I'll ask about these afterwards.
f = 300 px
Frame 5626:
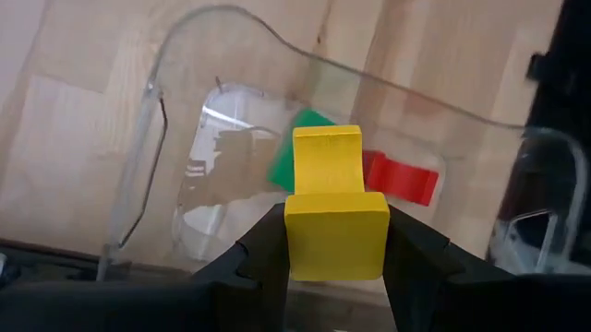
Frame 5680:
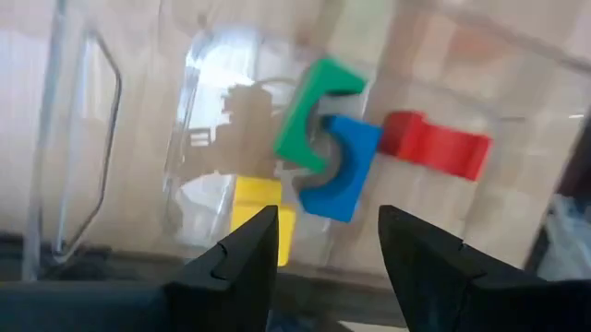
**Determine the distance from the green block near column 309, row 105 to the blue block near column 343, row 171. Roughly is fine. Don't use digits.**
Five centimetres.

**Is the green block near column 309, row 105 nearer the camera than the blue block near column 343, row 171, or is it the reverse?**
The green block.

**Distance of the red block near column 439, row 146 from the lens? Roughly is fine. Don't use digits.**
Nineteen centimetres.

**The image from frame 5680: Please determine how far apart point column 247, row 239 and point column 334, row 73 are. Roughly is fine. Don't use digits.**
Twelve centimetres.

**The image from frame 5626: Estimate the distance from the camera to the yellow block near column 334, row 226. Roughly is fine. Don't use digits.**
Eight centimetres.

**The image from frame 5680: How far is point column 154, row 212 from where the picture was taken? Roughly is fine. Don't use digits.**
Twenty centimetres.

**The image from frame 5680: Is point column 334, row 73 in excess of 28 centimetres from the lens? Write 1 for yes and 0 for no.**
0

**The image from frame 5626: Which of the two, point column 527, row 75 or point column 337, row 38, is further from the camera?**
Point column 527, row 75.

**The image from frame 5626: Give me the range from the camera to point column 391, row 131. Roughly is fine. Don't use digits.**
Twenty-seven centimetres.

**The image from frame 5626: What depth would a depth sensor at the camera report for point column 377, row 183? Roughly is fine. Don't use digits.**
Twenty-four centimetres.

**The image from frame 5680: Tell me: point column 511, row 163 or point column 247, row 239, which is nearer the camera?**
Point column 247, row 239.

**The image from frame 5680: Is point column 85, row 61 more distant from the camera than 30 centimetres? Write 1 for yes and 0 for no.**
0

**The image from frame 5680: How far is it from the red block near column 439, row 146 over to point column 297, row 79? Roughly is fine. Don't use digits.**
Ten centimetres.

